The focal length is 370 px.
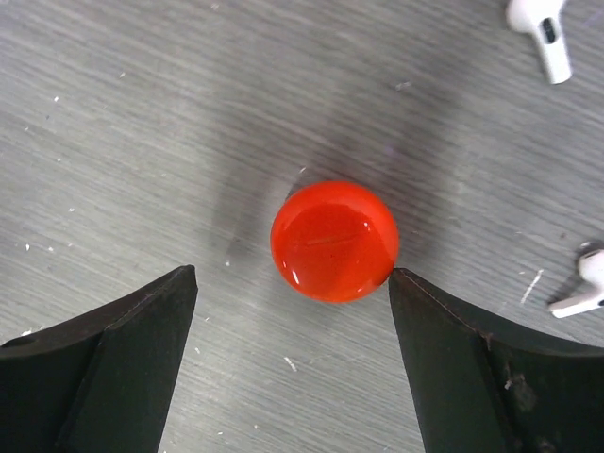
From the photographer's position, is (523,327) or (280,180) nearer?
(523,327)

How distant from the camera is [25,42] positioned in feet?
0.48

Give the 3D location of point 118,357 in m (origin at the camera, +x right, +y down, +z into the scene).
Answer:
(-0.042, 0.030, 0.087)

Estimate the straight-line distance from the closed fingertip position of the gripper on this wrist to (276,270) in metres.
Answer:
0.02

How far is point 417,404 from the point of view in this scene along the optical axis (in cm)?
11.6

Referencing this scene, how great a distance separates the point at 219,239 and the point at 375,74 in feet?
0.30

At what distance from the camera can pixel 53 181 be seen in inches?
6.59

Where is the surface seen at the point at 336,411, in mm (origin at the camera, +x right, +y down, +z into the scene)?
(21, 95, 193)

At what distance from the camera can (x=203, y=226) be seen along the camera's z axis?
164 millimetres

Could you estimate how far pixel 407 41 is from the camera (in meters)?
0.13

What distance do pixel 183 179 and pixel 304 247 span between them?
0.204 feet

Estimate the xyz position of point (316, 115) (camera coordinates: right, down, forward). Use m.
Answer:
(0.007, -0.043, 0.139)

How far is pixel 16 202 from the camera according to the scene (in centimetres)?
17.5

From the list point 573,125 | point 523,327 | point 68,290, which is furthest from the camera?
point 68,290

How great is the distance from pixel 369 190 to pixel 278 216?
0.125ft

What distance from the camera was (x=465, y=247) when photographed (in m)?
0.15

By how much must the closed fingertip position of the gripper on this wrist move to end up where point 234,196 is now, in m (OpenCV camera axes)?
(-0.024, -0.032, 0.007)

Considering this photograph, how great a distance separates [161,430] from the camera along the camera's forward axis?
115 mm

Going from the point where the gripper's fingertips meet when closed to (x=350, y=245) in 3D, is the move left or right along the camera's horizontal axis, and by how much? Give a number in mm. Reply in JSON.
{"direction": "right", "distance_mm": 21}

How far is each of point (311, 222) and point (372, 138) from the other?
1.57 inches

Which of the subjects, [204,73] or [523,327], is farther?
[204,73]

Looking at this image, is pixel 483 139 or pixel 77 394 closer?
pixel 77 394

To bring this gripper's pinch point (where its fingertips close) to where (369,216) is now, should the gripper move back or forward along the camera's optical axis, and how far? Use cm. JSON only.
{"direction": "back", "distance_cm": 1.8}

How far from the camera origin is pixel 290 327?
17.8 cm

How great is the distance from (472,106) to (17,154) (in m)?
0.19

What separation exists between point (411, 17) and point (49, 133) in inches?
6.01

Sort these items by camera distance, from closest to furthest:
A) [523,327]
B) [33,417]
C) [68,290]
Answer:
[33,417]
[523,327]
[68,290]
